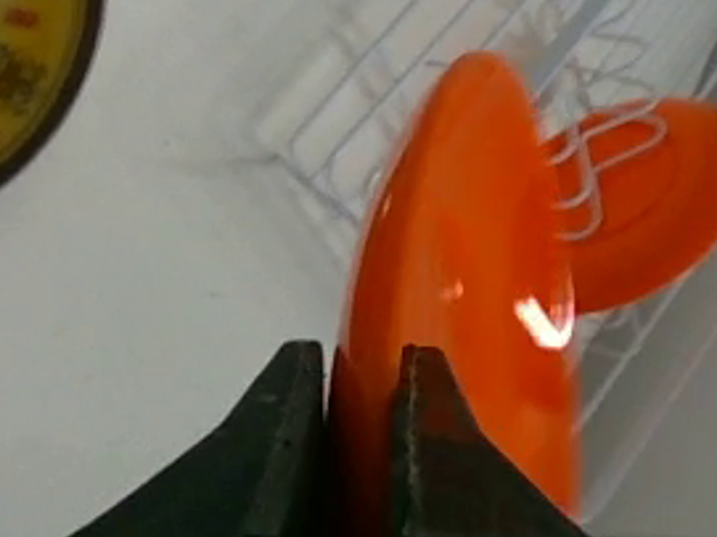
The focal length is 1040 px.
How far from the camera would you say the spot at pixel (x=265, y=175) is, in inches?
17.9 inches
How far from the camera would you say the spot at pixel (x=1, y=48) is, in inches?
13.0 inches
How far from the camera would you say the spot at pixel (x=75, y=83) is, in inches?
13.7 inches
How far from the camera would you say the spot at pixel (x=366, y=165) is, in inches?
19.8 inches
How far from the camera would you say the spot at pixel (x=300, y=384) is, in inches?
4.9 inches
